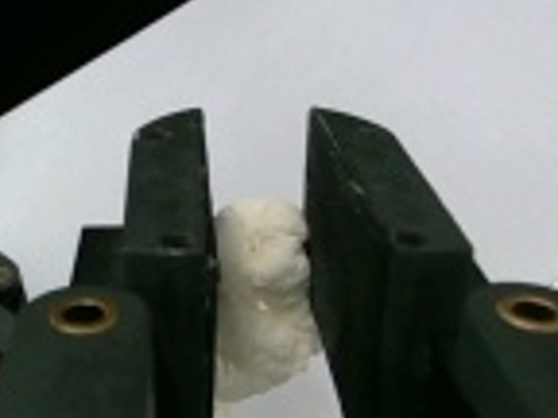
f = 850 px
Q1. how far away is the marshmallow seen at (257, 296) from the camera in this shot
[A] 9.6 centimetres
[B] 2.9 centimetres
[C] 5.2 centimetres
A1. A

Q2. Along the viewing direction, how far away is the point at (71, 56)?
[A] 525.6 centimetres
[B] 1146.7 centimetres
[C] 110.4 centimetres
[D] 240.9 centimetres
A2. C

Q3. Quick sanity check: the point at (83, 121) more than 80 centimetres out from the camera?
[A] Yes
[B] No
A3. B

